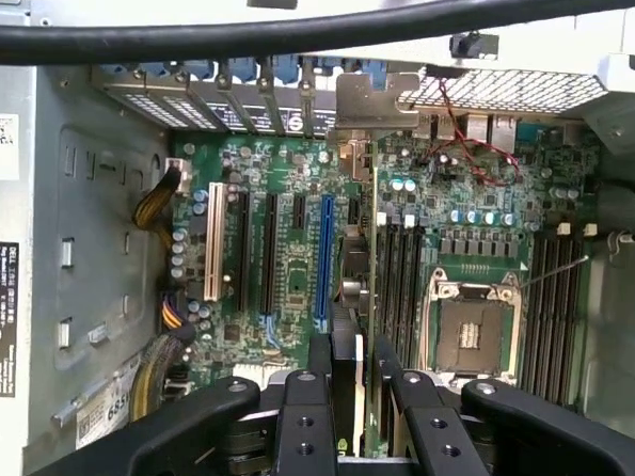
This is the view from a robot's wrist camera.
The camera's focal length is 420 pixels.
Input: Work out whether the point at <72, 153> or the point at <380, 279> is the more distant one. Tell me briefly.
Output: The point at <380, 279>.
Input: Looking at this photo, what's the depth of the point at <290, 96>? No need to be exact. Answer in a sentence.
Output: That's 22 cm.
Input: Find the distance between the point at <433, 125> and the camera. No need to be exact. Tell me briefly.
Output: Maybe 30 cm.
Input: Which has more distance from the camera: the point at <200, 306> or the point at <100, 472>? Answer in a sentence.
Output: The more distant is the point at <200, 306>.
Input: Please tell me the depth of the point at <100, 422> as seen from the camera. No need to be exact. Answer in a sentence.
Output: I'd estimate 24 cm.
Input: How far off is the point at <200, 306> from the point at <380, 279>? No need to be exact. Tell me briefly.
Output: About 14 cm, straight-line.
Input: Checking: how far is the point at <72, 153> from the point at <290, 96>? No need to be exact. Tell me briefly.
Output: Looks like 11 cm.
